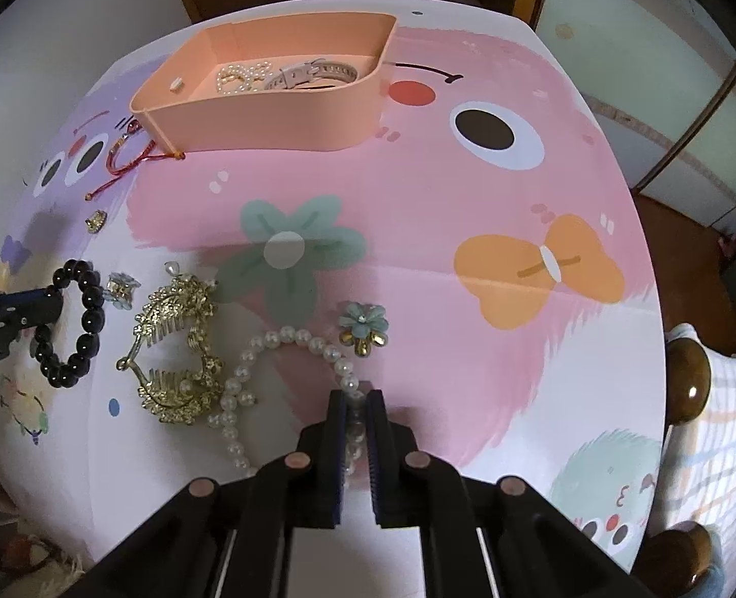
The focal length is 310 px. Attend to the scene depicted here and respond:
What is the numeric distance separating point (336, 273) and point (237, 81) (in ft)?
0.67

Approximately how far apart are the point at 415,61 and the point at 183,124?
0.612ft

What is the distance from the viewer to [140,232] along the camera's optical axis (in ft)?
0.52

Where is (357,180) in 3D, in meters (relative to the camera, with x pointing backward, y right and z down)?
(-0.162, -0.005, -0.065)

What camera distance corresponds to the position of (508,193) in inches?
6.28

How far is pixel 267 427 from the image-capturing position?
125 millimetres

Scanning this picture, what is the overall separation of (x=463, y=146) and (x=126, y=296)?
0.22 meters

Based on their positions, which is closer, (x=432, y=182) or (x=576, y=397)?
(x=576, y=397)

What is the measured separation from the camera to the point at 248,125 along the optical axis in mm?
152

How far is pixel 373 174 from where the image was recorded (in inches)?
6.43

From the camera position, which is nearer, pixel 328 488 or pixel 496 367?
pixel 328 488

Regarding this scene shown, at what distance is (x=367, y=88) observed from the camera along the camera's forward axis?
13.5cm

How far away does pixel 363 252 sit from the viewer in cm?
14.9

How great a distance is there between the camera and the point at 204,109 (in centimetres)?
13.7

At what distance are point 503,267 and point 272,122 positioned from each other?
14.6cm

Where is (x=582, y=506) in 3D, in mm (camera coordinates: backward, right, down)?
(-106, 115, 105)

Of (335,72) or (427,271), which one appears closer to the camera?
(427,271)

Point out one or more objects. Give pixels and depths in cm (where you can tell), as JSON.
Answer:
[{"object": "white pearl-bead bracelet", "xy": [272, 369]}, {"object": "peach open-topped organiser box", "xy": [272, 120], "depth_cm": 14.7}]
